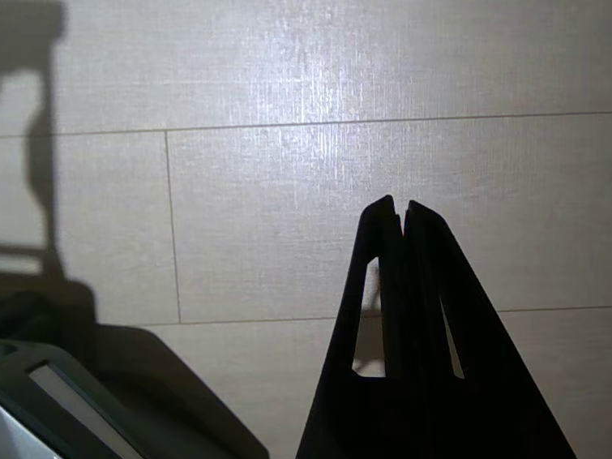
Query: depth from camera for pixel (8, 36)
Result: Roughly 0.541 m.
Query: Need depth of pixel (457, 158) from the camera.
Result: Roughly 0.509 m.
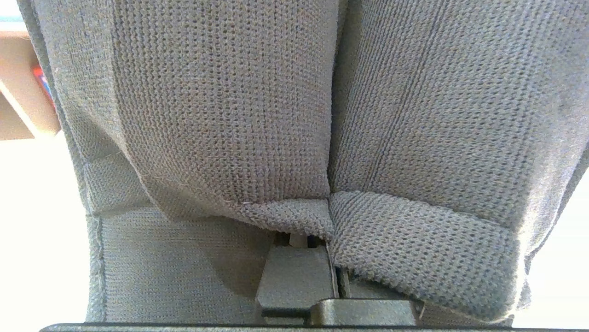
Query: depth from camera for pixel (44, 179)
Result: Roughly 0.897 m.
Query: Need depth of pixel (50, 136) from the camera.
Result: Roughly 0.908 m.
